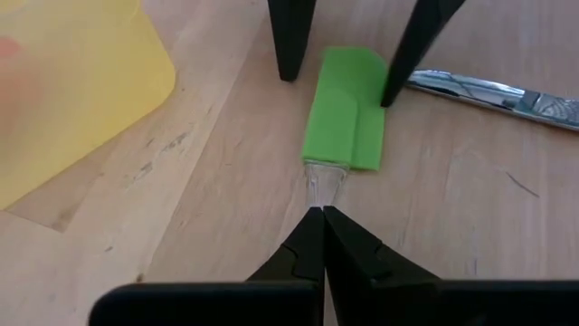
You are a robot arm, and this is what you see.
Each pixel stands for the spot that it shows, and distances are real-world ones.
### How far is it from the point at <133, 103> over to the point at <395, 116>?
4.8 inches

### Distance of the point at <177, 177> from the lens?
5.2 inches

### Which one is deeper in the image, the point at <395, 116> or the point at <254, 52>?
the point at <254, 52>

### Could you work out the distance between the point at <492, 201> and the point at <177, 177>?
5.0 inches

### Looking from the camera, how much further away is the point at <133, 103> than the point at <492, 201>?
1.2 inches

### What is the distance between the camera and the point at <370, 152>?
4.8 inches

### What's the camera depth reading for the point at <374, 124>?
4.9 inches

